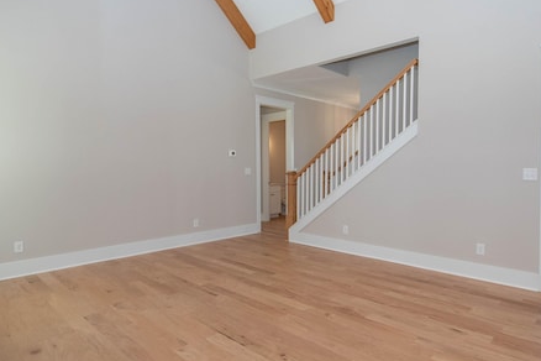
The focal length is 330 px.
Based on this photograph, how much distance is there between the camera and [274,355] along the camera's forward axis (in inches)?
83.6

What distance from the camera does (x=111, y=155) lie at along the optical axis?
4507mm

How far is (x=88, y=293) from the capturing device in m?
3.34

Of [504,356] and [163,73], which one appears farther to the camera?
[163,73]

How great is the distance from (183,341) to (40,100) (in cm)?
333

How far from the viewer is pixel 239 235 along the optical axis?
5.88 m

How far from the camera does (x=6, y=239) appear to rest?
3844 mm

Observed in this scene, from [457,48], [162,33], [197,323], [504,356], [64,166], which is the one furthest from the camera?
[162,33]

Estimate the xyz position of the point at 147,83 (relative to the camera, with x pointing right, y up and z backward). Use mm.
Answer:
(-1738, 1397, -4780)

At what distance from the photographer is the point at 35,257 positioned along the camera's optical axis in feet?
13.2

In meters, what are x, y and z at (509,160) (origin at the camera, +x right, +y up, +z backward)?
(2.43, 0.21, -3.11)

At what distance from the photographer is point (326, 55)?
4647 mm

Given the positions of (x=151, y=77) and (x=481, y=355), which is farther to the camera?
(x=151, y=77)

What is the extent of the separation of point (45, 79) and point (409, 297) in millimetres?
4645

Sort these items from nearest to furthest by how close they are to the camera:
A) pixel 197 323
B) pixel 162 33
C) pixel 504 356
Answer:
pixel 504 356
pixel 197 323
pixel 162 33

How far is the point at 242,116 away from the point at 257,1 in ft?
6.16

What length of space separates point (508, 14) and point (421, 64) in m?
0.93

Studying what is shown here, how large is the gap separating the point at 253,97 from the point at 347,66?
1.83 meters

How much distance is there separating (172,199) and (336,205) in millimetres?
2485

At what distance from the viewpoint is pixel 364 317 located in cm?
260

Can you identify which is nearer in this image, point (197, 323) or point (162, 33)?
point (197, 323)

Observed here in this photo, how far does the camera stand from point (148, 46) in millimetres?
4767

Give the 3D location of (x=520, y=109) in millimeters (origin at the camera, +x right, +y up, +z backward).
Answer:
(2483, 706, -3017)
